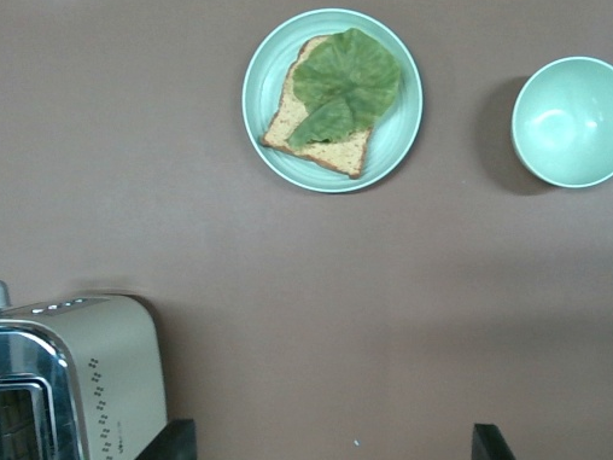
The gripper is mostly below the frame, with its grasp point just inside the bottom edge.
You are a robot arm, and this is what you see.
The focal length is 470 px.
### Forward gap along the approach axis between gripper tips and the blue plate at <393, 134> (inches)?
15 inches

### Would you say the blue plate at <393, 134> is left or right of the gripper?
Right

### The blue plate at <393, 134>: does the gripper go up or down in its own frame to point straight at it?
Up

